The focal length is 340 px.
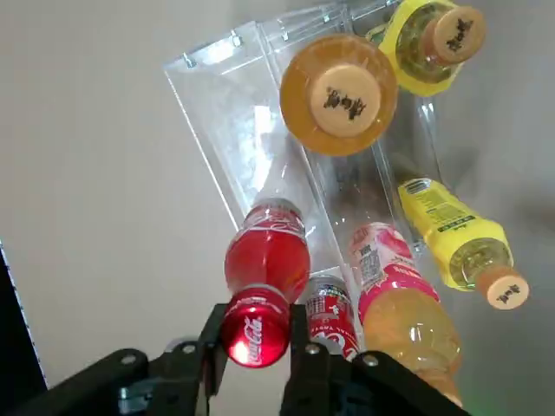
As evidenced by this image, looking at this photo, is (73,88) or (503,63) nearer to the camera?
(503,63)

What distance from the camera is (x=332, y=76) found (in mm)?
133

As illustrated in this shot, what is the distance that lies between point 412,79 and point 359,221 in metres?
0.25

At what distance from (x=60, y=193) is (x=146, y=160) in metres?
0.15

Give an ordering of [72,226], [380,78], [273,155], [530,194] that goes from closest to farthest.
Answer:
[380,78], [273,155], [530,194], [72,226]

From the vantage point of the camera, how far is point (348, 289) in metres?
0.32

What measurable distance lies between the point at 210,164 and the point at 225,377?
45.9cm

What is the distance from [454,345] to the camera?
0.756 feet

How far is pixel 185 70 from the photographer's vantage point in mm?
254

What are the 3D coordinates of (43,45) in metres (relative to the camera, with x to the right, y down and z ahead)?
(-0.299, -0.213, 0.425)

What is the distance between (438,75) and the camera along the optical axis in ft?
0.75

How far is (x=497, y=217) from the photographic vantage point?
1.466 ft

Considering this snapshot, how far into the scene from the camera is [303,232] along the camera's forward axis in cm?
22.8

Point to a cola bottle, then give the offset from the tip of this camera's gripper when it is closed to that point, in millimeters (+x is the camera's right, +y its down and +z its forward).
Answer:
(257, 306), offset (0, -15, -27)

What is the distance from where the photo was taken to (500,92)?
0.39 meters

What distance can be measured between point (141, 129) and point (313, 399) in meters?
0.45

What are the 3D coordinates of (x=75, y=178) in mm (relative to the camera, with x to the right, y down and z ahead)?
(-297, -49, 486)

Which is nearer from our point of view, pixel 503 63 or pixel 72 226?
pixel 503 63
